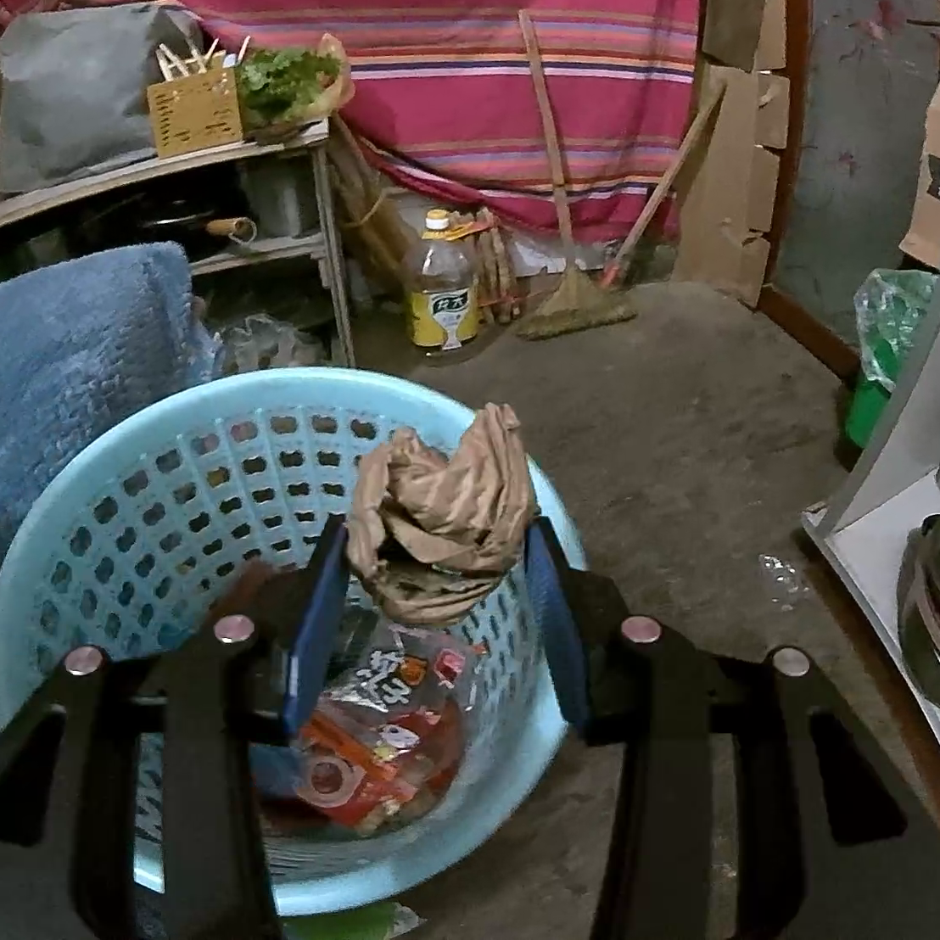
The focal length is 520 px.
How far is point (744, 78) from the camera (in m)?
1.069
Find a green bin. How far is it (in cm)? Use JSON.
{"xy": [883, 381], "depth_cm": 59.5}
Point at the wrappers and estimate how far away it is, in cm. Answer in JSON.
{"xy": [383, 729], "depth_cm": 22.9}
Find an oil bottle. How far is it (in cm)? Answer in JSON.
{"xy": [444, 292], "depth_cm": 108.2}
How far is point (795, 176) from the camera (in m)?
1.057
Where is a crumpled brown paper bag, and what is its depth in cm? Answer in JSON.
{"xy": [446, 525], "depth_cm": 10.8}
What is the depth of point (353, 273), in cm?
115.5
